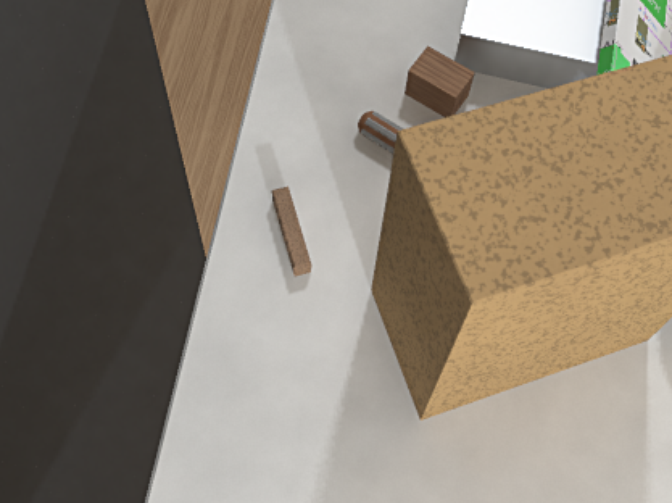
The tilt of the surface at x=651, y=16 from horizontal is 43°.
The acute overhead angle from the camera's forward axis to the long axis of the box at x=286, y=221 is 20°.
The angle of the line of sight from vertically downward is 24°.
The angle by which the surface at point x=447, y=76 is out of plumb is 90°.
